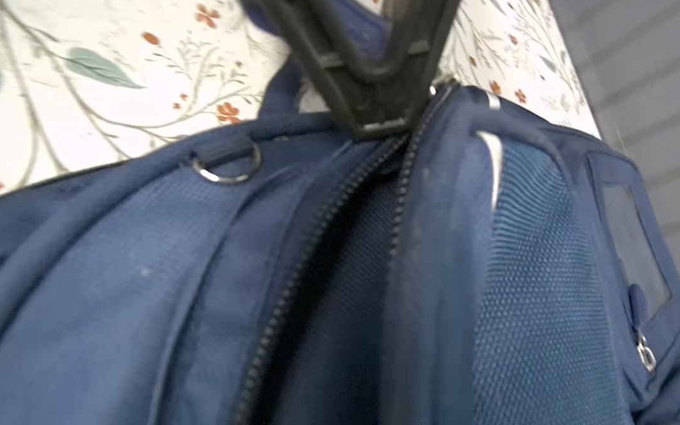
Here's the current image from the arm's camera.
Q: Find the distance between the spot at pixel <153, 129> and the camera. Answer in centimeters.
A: 22.8 centimeters.
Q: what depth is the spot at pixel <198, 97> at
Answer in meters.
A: 0.243 meters.
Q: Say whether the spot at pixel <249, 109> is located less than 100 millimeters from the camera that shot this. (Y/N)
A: N.
